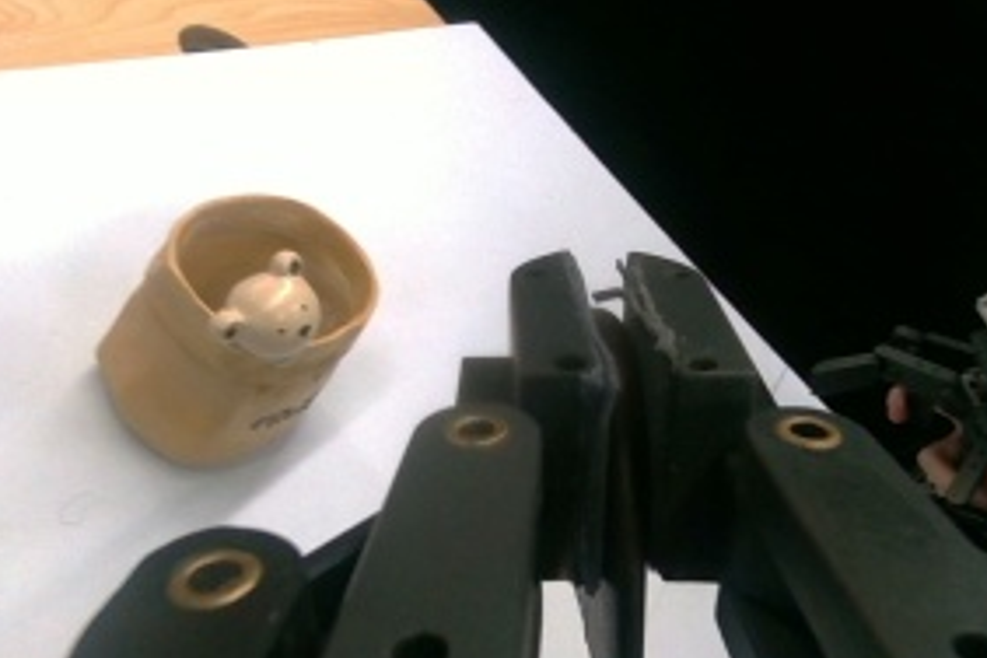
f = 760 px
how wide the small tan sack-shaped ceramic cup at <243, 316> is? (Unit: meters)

Approx. 0.068 meters

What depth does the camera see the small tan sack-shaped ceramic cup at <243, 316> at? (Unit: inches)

Approx. 8.9 inches

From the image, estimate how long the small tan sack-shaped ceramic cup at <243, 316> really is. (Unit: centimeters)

Approx. 10.7 centimeters

